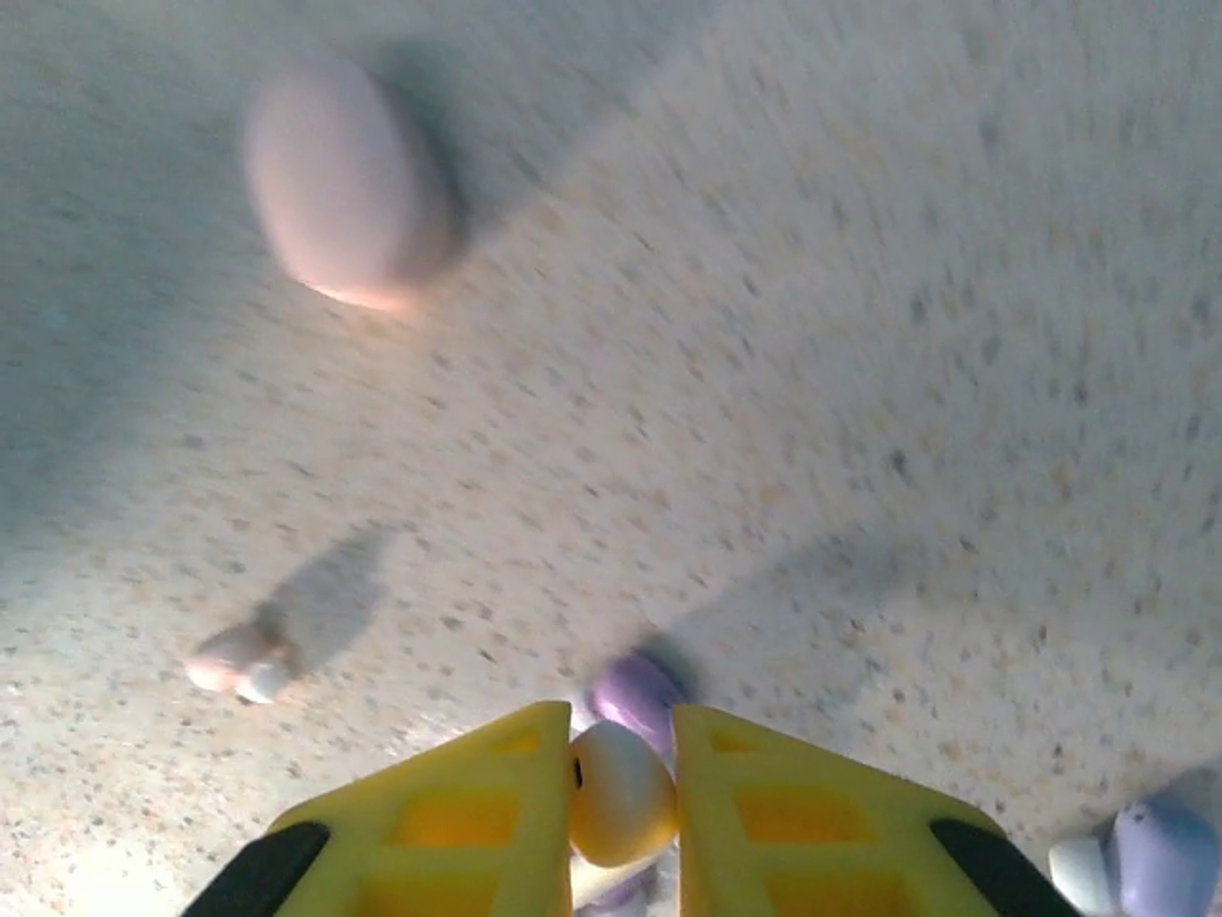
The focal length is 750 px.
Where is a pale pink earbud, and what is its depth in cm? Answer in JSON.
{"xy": [237, 661], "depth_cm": 19.2}
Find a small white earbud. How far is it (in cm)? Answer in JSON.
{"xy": [623, 799], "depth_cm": 8.6}
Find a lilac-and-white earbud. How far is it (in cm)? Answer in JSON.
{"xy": [1146, 849], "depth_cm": 12.7}
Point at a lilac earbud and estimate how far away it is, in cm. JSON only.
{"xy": [640, 690], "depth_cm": 15.7}
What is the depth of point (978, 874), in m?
0.055
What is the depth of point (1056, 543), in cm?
14.1
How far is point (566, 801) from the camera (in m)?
0.069
